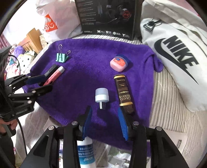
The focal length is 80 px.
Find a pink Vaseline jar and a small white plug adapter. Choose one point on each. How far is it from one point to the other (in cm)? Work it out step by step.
Pink Vaseline jar: pixel (119, 62), depth: about 15.8 cm
Small white plug adapter: pixel (102, 97), depth: about 12.6 cm
Offset in the image plane: about 7.5 cm
Depth offset = 15.8 - 12.6 = 3.2 cm
Straight-line distance = sqrt(offset in the image plane^2 + depth offset^2) = sqrt(7.5^2 + 3.2^2) = 8.2 cm
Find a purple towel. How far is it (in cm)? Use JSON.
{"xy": [90, 62], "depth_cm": 19.0}
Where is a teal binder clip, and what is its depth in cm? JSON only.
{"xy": [61, 57], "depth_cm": 19.7}
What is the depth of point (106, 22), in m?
0.20
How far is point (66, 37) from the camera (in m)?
0.27
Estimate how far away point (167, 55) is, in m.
0.13
